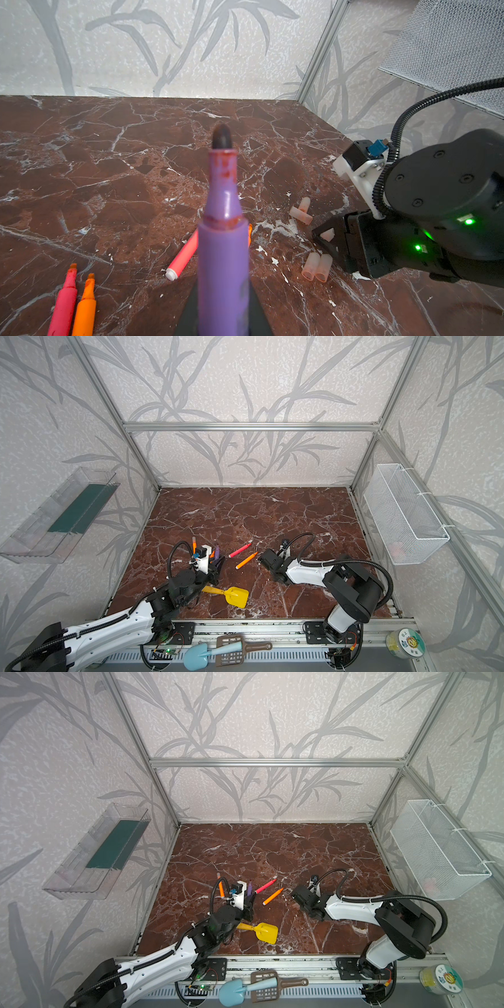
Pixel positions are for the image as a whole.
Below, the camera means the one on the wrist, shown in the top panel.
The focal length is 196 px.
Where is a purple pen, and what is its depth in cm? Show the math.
Location: (223, 241)
Endpoints: (198, 236), (249, 237)
Apparent span = √((249 - 198)² + (237 - 236)²) = 51 px
Actual span ≈ 1.5 cm
Distance = focal length · actual span / apparent span = 196 · 1.5 / 51 = 5.8 cm
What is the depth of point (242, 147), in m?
0.462
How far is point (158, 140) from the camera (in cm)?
40.8
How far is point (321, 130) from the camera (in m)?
0.644
